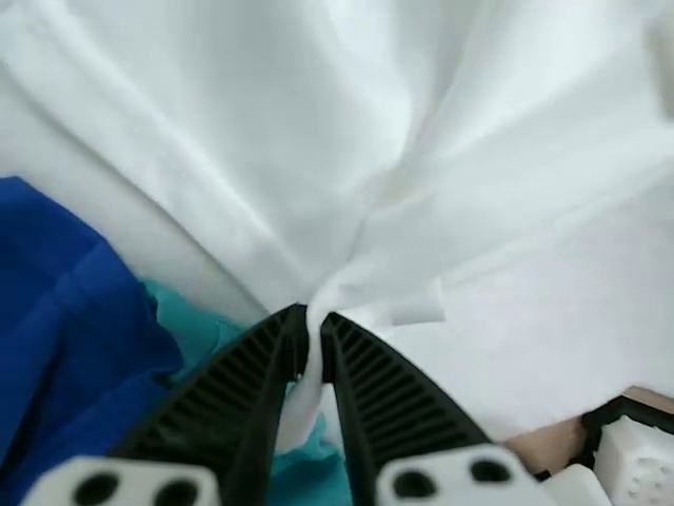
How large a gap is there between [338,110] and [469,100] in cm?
3.5

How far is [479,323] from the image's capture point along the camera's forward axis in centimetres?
16.2

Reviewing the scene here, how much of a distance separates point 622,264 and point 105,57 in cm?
16.3

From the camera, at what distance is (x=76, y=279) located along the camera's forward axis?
138 mm

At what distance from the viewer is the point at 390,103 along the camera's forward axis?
13.0 centimetres

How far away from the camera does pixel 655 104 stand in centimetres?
12.8

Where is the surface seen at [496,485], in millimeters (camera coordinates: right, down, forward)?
(25, 36, 75)

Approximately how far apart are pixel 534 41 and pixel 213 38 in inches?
3.19

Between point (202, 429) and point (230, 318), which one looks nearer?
point (202, 429)

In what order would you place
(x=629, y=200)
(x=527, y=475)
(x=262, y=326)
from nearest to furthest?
(x=527, y=475)
(x=262, y=326)
(x=629, y=200)

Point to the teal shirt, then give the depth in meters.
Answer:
(191, 322), 0.145 meters

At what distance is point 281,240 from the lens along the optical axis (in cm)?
14.4

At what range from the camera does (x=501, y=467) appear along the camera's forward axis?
0.077 metres

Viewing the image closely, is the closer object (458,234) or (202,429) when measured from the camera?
(202,429)

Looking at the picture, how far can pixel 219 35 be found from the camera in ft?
0.391

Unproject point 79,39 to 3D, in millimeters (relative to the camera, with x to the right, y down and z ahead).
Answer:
(-64, -53, 119)

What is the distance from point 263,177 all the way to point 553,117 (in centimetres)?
8.2

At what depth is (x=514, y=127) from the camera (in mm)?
132
